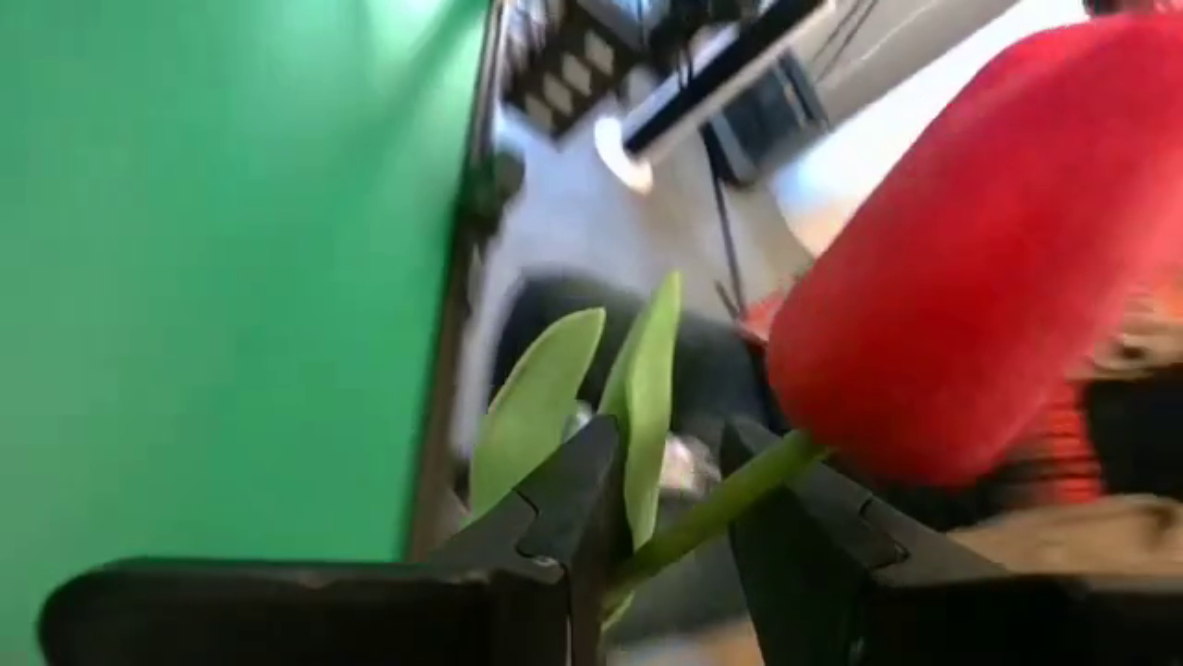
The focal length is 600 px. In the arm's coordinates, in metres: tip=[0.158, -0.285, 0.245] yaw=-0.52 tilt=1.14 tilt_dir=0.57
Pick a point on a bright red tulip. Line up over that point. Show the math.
Bright red tulip: pixel (962, 278)
Going straight down, the gripper lands at: (205, 612)
Error right in the image ≈ -0.016 m (as if seen from straight overhead; perspective puts the point's pixel right of the landing spot)
Error up in the image ≈ -0.003 m
Image right, in the arm's axes = (cos(yaw), sin(yaw)) = (cos(-0.52), sin(-0.52)) = (0.868, -0.497)
Image up, in the arm's axes = (-sin(yaw), cos(yaw)) = (0.497, 0.868)
Move = error right × image right + error up × image up = -0.016 × (0.868, -0.497) + (-0.003) × (0.497, 0.868) = (-0.015, 0.005) m
Goal = tip + move = (0.158, -0.285) + (-0.015, 0.005) = (0.143, -0.280) m
Distance to move = √((-0.015)² + 0.005²) = 0.016 m
Lined up before moving (within 0.02 m)? 0.016 < 0.02, so yes
